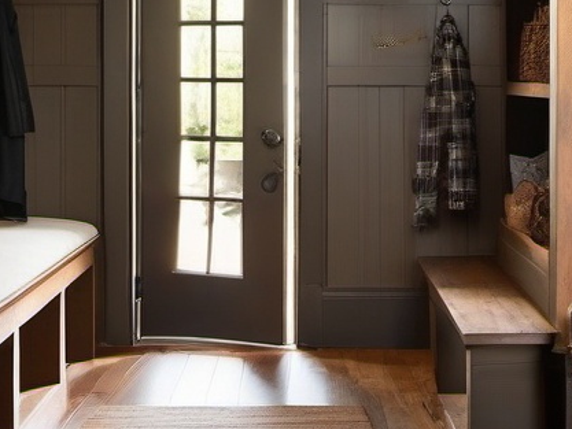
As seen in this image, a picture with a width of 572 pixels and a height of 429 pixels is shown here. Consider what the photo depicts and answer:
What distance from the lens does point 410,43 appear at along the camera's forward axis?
5192 mm

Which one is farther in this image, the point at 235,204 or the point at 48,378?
the point at 235,204

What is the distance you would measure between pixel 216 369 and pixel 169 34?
1.49m

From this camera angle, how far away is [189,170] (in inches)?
211

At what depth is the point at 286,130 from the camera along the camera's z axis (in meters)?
5.31

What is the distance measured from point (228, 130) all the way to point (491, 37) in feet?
4.03

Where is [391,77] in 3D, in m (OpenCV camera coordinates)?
(0.46, -0.60, 5.21)

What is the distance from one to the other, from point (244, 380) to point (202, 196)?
38.0 inches

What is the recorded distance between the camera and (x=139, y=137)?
210 inches

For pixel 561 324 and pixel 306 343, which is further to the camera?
pixel 306 343

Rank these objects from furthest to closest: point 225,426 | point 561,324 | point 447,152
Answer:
point 447,152 > point 225,426 > point 561,324

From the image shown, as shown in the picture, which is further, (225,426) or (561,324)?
(225,426)

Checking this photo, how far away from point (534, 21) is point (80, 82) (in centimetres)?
204

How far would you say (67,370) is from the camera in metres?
4.91

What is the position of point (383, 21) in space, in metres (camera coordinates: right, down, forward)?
(0.43, -0.85, 5.19)

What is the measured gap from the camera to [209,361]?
16.8 ft

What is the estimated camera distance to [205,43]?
5.27 m

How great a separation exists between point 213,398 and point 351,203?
3.92 feet

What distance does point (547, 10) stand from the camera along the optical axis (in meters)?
4.21

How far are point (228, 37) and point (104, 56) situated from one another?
21.7 inches

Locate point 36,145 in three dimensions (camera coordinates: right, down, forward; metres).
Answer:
(-1.11, -0.30, 5.27)

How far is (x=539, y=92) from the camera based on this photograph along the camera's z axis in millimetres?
3974

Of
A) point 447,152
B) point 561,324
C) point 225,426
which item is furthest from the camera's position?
point 447,152
